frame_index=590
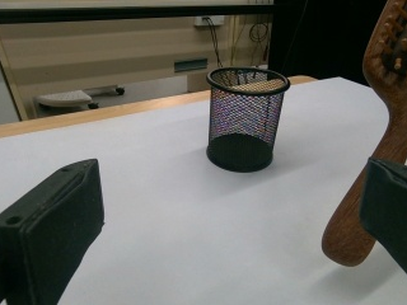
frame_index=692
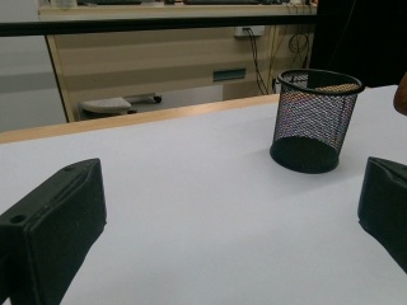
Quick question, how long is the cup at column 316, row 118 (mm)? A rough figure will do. roughly 130 mm
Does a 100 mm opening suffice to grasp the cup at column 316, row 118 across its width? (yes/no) yes
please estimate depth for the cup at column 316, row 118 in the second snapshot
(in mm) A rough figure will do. roughly 285 mm
